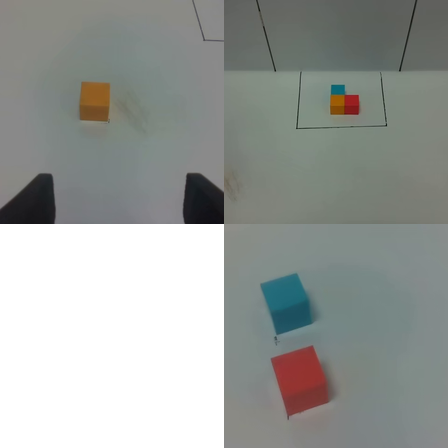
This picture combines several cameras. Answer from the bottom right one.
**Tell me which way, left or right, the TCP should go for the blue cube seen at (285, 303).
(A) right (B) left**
(B) left

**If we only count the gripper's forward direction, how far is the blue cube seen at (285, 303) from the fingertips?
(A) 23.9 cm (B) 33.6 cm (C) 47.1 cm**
(A) 23.9 cm

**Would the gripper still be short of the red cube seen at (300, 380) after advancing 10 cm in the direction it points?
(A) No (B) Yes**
(B) Yes

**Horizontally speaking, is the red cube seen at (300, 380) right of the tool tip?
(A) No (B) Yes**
(A) No

